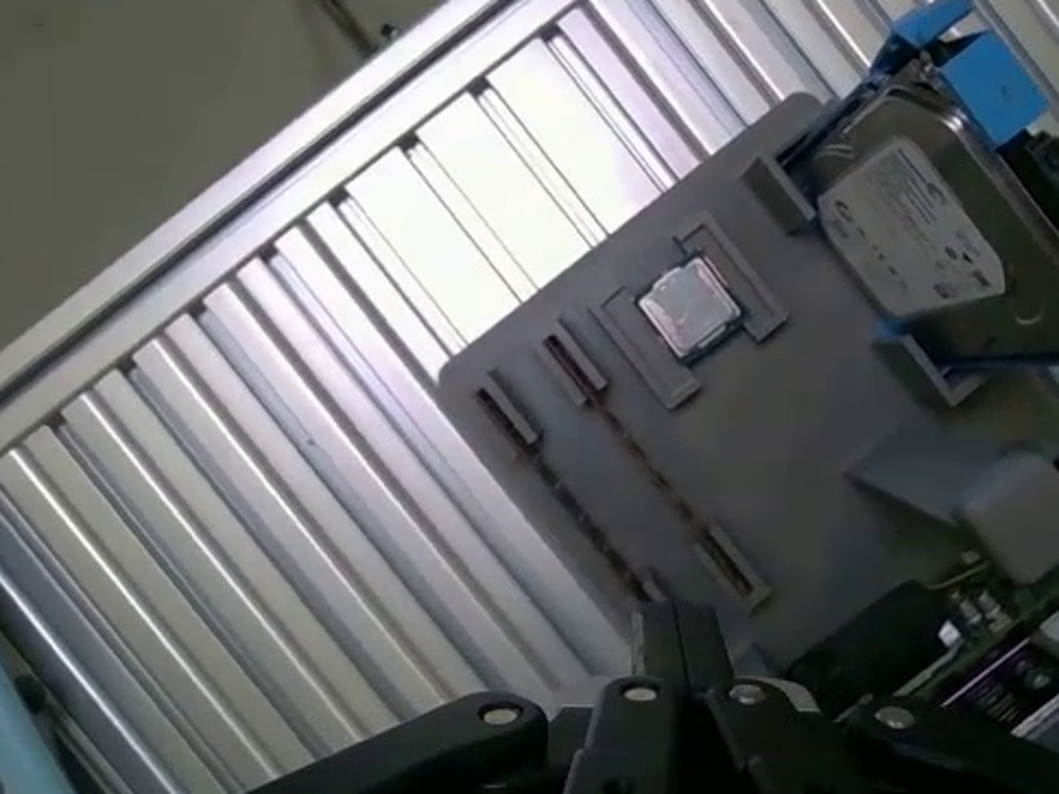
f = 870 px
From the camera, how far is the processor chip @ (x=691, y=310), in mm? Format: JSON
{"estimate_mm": 360}
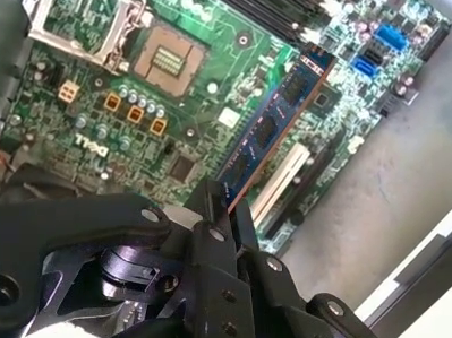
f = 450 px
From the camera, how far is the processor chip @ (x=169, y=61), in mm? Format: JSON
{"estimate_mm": 313}
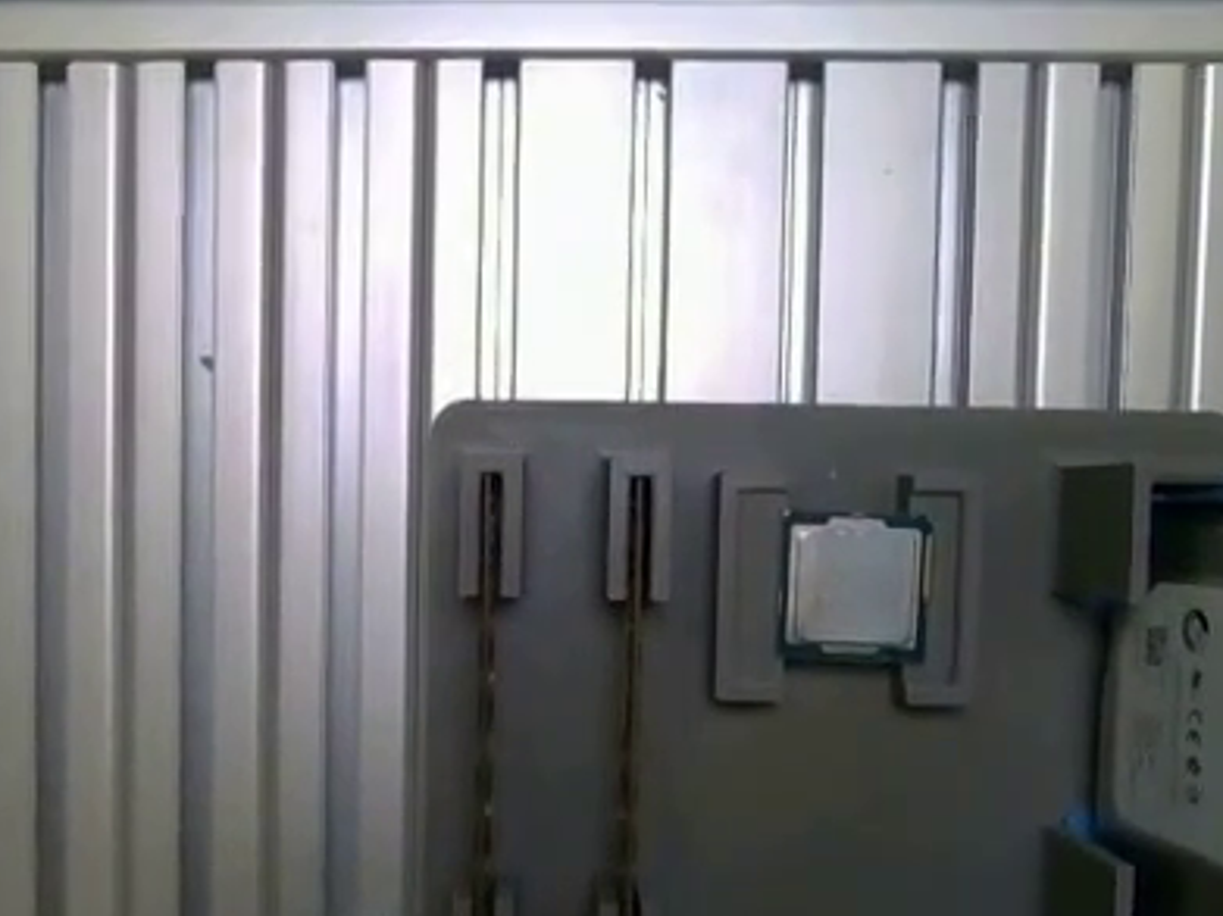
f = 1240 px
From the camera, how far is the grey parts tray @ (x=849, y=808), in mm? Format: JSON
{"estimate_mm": 317}
